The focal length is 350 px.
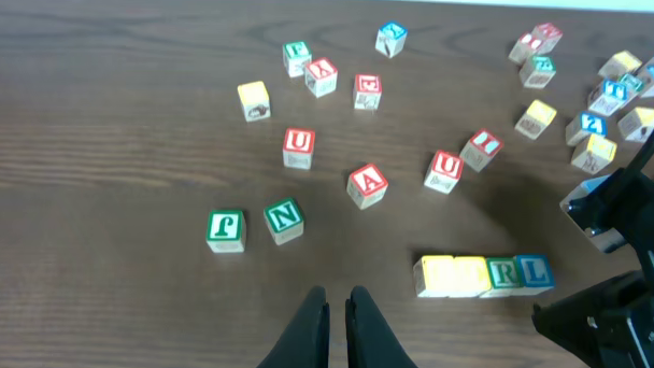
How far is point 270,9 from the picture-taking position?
526 millimetres

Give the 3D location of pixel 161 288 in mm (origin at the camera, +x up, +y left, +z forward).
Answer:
(-94, 147, 314)

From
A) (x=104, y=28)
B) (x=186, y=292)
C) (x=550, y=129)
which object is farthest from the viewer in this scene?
(x=104, y=28)

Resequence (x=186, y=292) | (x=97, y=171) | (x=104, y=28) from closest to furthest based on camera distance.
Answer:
(x=186, y=292) < (x=97, y=171) < (x=104, y=28)

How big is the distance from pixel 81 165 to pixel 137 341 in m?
0.199

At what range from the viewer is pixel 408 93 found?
45.6 centimetres

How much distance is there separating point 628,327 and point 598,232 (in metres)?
0.051

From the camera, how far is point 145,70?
1.466 feet

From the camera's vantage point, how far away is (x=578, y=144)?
41.7 centimetres

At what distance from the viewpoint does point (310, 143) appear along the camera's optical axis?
367 millimetres

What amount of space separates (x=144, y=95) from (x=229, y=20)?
171 mm

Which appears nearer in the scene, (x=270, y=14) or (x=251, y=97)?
(x=251, y=97)

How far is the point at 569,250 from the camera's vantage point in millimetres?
357

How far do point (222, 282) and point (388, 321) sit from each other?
155 mm

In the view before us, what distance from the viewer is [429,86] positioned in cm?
46.4

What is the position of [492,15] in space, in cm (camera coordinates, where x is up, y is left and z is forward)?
(27.4, -26.9, 55.7)

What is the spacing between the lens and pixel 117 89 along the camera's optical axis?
427mm

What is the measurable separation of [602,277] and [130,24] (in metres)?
0.655

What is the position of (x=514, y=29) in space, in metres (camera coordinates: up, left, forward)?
(0.245, -0.298, 0.542)

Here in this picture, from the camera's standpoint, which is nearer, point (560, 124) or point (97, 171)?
point (97, 171)

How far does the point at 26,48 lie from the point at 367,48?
0.446 m

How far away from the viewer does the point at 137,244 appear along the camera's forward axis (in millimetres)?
333

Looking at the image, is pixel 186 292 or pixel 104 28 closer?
pixel 186 292
